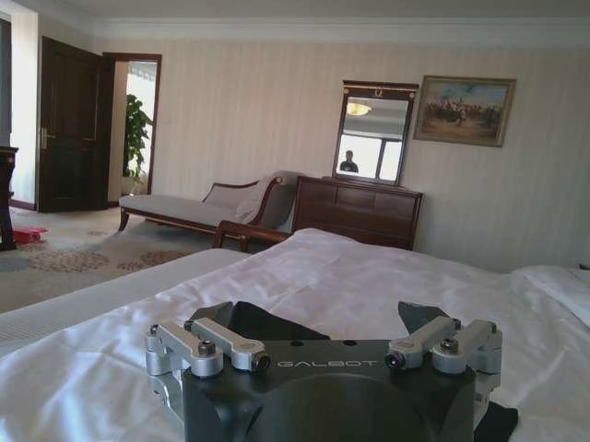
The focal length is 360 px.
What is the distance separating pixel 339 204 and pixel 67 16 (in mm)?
3825

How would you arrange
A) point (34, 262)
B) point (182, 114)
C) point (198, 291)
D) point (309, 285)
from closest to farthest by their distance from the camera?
point (198, 291), point (309, 285), point (34, 262), point (182, 114)

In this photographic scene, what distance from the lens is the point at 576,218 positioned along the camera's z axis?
309.8 cm

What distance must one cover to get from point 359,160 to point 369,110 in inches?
19.08

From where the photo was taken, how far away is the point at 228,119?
4.056 m

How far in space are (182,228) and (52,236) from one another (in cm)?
133.6

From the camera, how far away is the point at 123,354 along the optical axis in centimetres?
55.5

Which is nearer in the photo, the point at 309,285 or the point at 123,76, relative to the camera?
the point at 309,285

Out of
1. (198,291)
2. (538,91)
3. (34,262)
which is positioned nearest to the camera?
(198,291)

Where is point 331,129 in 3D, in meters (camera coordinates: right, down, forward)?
(0.354, -0.970, 3.704)

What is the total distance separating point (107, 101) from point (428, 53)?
12.479 feet

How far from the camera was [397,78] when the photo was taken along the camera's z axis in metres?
3.452

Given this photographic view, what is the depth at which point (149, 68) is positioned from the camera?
4426 mm

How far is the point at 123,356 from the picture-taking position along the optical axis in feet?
1.804

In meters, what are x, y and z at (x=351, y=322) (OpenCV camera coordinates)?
(0.124, 0.222, 0.819)

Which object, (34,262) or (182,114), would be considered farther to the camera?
(182,114)

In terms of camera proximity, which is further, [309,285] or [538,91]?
[538,91]

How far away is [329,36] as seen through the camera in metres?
3.612

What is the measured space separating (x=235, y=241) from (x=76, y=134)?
2.398 m

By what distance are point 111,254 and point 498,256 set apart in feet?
11.211

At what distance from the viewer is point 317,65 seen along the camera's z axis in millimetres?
3681

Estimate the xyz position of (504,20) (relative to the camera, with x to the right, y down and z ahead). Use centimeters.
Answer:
(179.9, -176.3, 311.7)

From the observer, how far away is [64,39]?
4148mm
